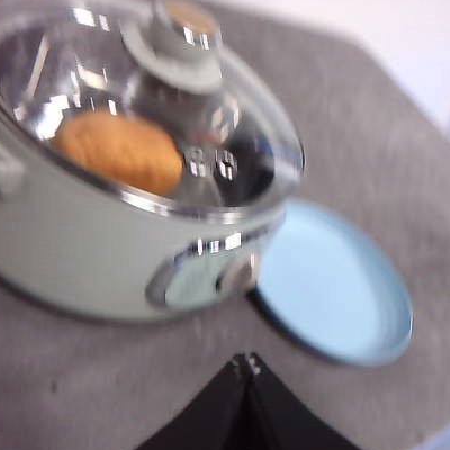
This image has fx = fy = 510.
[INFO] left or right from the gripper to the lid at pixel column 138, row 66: Left
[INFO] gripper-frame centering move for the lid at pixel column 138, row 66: Left: 7.0 centimetres and up: 7.7 centimetres
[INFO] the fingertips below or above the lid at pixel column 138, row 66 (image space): Below
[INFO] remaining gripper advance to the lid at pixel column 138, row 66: 24.8 centimetres
